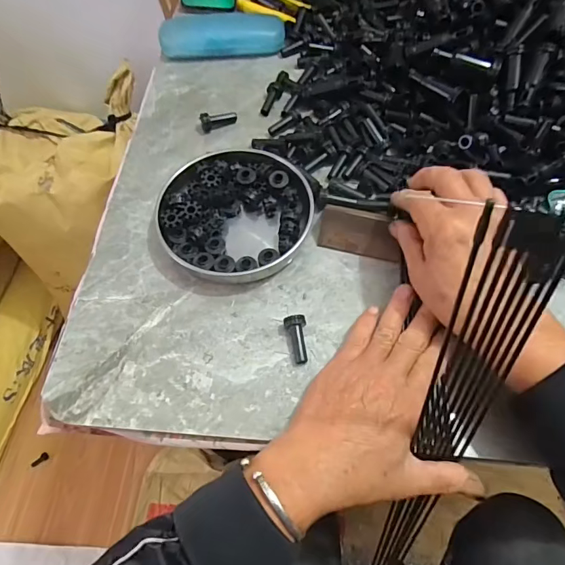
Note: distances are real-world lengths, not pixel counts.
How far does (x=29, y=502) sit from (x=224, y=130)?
1.07 meters

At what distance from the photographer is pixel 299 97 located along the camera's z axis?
1.595ft

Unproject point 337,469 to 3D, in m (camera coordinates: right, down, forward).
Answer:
(0.035, 0.117, 0.270)

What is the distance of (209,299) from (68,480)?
0.95 m

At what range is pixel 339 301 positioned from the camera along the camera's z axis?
1.231ft

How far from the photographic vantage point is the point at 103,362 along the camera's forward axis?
357 millimetres

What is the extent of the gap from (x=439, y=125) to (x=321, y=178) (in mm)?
138

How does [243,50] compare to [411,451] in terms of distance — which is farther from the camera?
[243,50]

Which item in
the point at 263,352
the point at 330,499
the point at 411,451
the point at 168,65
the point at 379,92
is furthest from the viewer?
the point at 168,65

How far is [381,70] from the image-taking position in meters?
0.47

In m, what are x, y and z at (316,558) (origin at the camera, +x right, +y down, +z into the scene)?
(0.039, 0.316, 0.496)

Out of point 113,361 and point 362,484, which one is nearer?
point 362,484

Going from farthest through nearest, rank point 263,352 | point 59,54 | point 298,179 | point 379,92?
point 59,54
point 379,92
point 298,179
point 263,352

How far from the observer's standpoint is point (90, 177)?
28.57 inches

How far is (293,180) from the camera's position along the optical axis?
1.349 ft

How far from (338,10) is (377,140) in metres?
0.24

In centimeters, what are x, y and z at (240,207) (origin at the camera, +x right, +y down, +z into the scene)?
(-4.2, -7.5, 43.4)

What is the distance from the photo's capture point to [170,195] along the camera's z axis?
40.7cm

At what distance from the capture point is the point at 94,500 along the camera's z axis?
105.5 cm

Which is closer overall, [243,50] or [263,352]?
[263,352]

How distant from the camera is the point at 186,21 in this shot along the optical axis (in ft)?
1.78

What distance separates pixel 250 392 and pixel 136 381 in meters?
0.09

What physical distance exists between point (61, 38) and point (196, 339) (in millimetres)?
765
